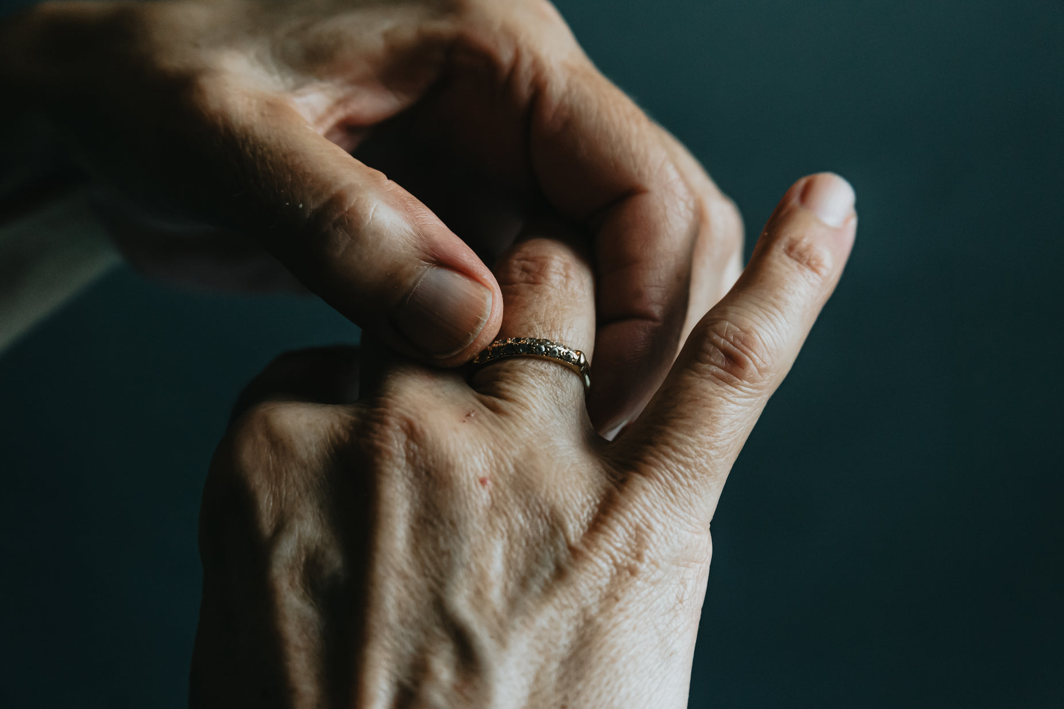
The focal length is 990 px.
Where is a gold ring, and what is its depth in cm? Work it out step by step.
Position in the image: (539, 353)
Opposite edges: (488, 346), (590, 365)
Apparent size = √((590 − 488)² + (365 − 346)²) = 104 px
True size ≈ 1.9 cm
Distance = focal length × true size ÷ apparent size = 990 × 1.9 ÷ 104 = 18.1 cm
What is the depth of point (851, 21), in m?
0.249
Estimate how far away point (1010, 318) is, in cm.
23.2
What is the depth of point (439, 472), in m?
0.158
